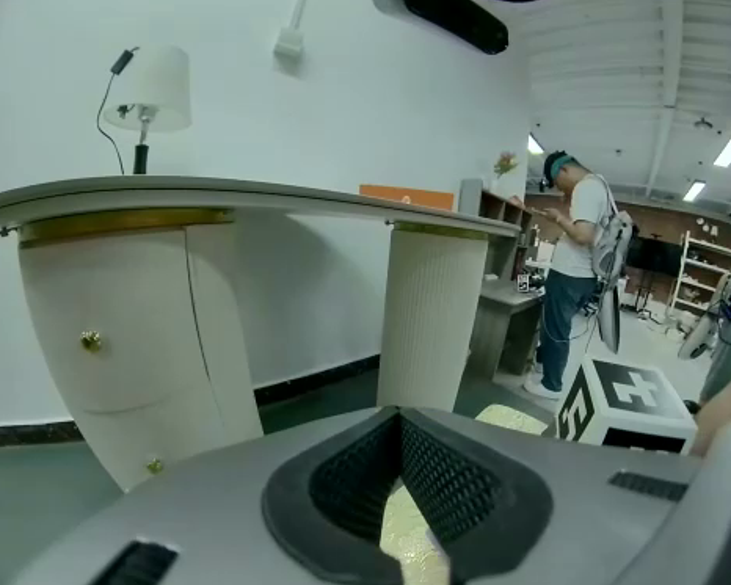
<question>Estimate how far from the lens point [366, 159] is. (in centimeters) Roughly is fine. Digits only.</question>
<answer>89</answer>
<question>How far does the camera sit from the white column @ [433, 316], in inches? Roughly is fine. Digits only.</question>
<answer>24</answer>
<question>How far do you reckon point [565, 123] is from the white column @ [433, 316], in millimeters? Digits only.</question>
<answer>3828</answer>
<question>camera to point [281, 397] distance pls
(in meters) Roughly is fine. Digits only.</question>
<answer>0.94</answer>
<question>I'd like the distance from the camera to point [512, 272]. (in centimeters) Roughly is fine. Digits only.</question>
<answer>160</answer>
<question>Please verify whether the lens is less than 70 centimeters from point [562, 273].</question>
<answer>No.</answer>
